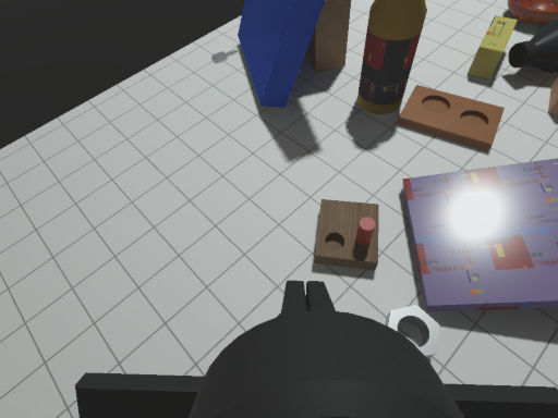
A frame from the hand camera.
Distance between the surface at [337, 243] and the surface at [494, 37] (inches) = 13.9
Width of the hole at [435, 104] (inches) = 1.3
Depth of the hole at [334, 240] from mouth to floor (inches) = 0.3
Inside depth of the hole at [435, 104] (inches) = 0.2
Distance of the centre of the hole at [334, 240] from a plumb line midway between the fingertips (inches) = 4.0
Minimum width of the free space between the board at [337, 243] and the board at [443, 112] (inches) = 5.3
